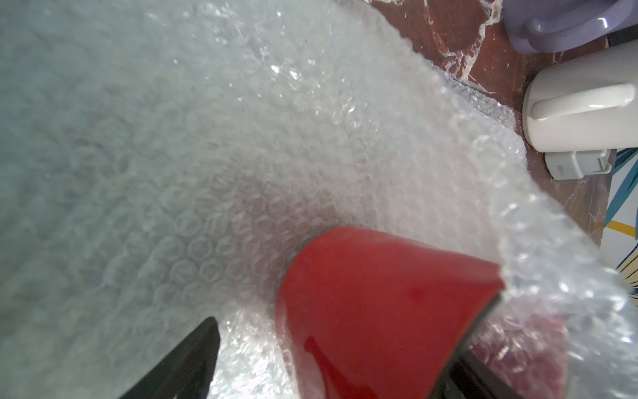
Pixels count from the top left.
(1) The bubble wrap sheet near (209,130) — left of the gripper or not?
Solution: yes
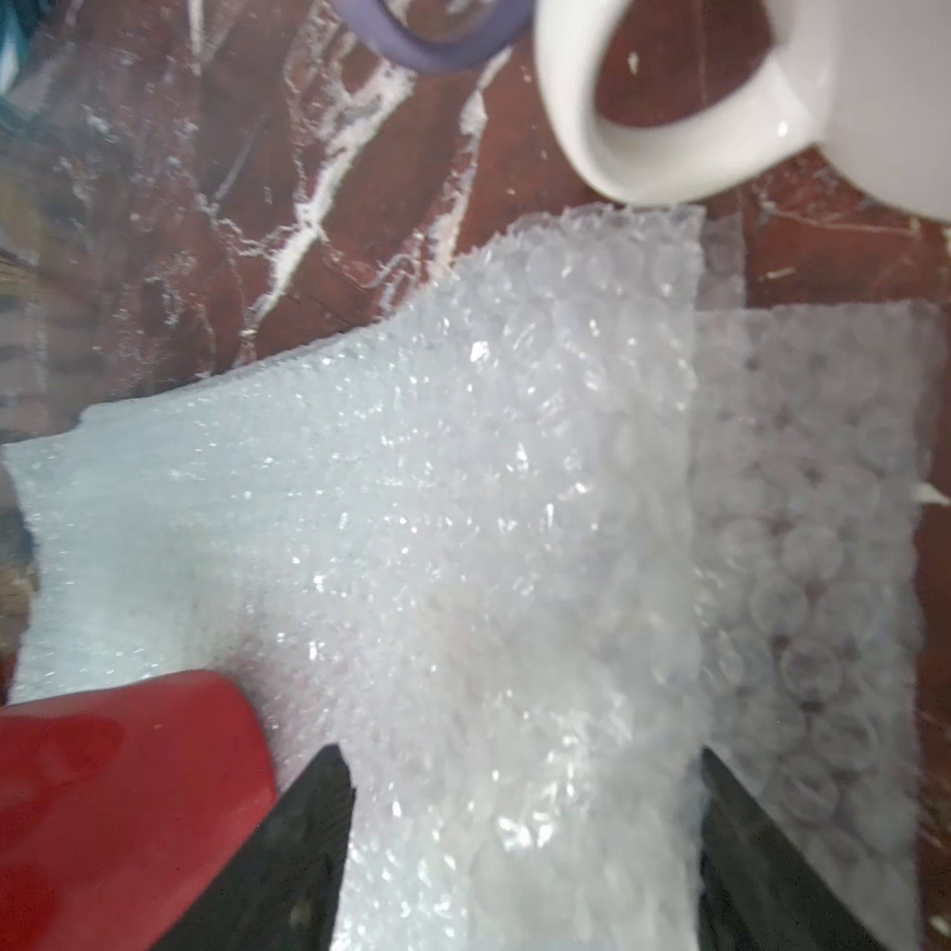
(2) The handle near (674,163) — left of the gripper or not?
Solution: no
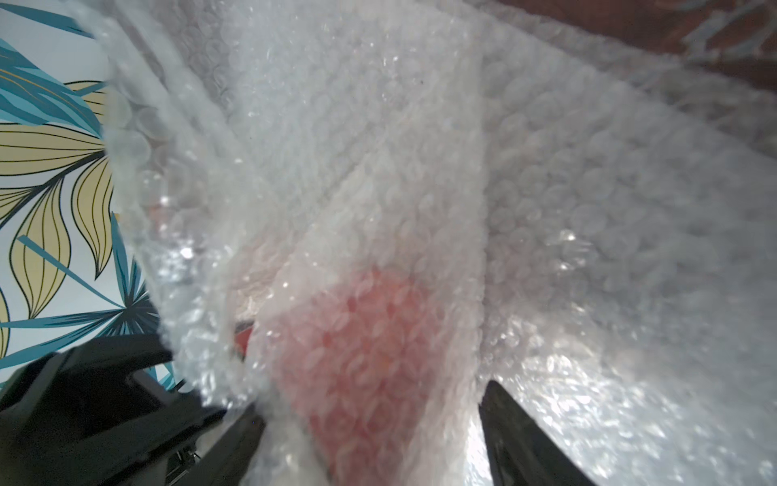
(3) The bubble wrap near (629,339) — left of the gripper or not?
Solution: no
